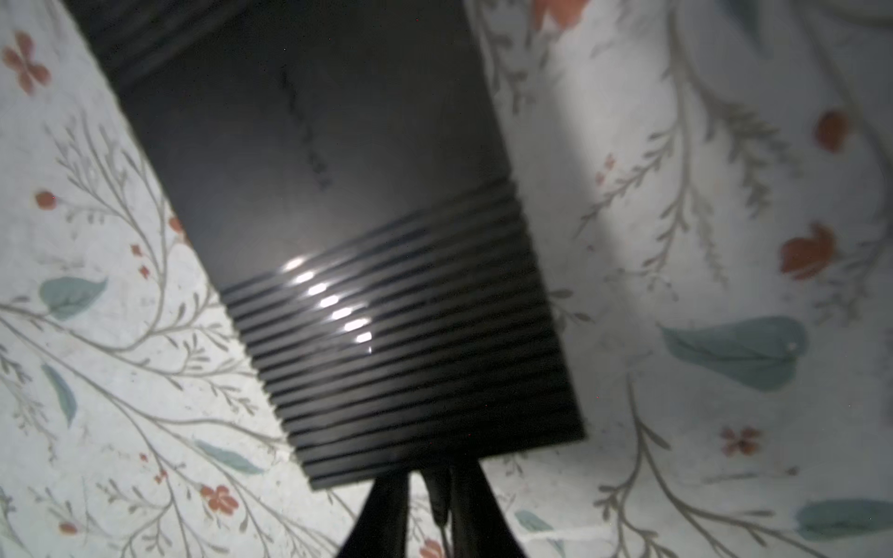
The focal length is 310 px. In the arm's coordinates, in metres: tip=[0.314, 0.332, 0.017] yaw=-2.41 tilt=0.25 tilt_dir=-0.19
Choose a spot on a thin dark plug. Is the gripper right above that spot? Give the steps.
Thin dark plug: at (437, 498)
Where the gripper would land: (427, 450)
Gap right in the image ≈ 0.005 m
Gap up in the image ≈ -0.002 m
Image right, in the arm's axes = (cos(yaw), sin(yaw)) = (cos(-2.41), sin(-2.41)) = (-0.744, -0.668)
Image up, in the arm's axes = (-sin(yaw), cos(yaw)) = (0.668, -0.744)
Move = gap right × image right + gap up × image up = 0.005 × (-0.744, -0.668) + (-0.002) × (0.668, -0.744) = (-0.005, -0.002) m
Goal = tip + move = (0.314, 0.332) + (-0.005, -0.002) = (0.309, 0.330) m
Length of the move = √((-0.005)² + (-0.002)²) = 0.005 m
Lined up (within 0.02 m)? 0.005 < 0.02, so yes
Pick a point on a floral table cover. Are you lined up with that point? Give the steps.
Floral table cover: at (700, 202)
Where the gripper would land: (427, 450)
Gap right in the image ≈ 0.064 m
Gap up in the image ≈ 0.069 m
Image right, in the arm's axes = (cos(yaw), sin(yaw)) = (cos(-2.41), sin(-2.41)) = (-0.744, -0.668)
Image up, in the arm's axes = (-sin(yaw), cos(yaw)) = (0.668, -0.744)
Move = gap right × image right + gap up × image up = 0.064 × (-0.744, -0.668) + 0.069 × (0.668, -0.744) = (-0.002, -0.094) m
Goal = tip + move = (0.314, 0.332) + (-0.002, -0.094) = (0.312, 0.238) m
Length of the move = √((-0.002)² + (-0.094)²) = 0.094 m
Lined up (within 0.02 m)? 0.094 ≥ 0.02, so no
